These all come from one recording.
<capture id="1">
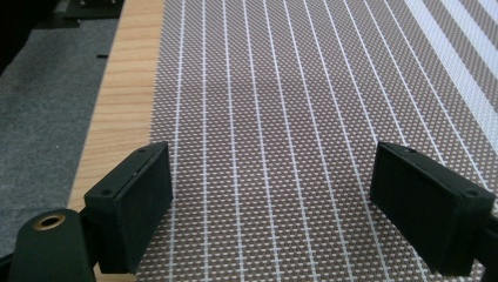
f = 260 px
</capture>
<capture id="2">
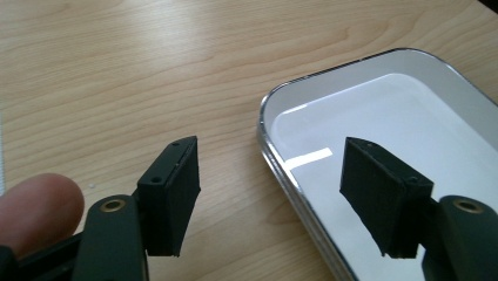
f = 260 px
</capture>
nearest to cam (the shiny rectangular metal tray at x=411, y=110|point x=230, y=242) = point x=230, y=242
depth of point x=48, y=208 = 6.7 centimeters
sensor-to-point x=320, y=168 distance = 15.5 centimeters
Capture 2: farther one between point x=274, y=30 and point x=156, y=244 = point x=274, y=30
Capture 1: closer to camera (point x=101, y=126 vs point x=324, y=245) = point x=324, y=245
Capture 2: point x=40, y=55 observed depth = 17.8 centimeters
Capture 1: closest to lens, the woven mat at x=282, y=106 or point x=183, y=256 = point x=183, y=256
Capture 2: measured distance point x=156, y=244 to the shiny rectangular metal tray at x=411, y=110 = 19.4 centimeters
